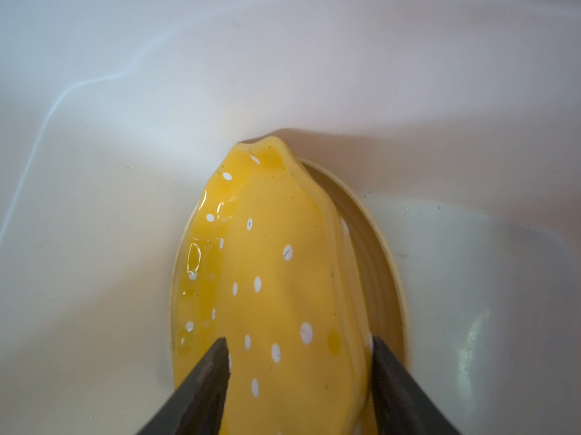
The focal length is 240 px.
<question>hey which is further back, the point at x=399, y=388 or the point at x=506, y=415</question>
<answer>point at x=506, y=415</answer>
<question>What's the depth of the point at x=26, y=41 in this frame? I need it in centimetres. Leave out the unit.</question>
<answer>10.9</answer>
<question>What distance is the point at x=433, y=252 from the camera at? I need it in centimetres. Leave out the unit.</question>
<answer>16.4</answer>
<question>Tell me if the point at x=90, y=382 is nearer to the camera than 10 cm. Answer yes or no.</question>
<answer>No</answer>
<question>Estimate depth: the point at x=6, y=100. I need it in centimetres. Leave out the unit.</question>
<answer>12.6</answer>
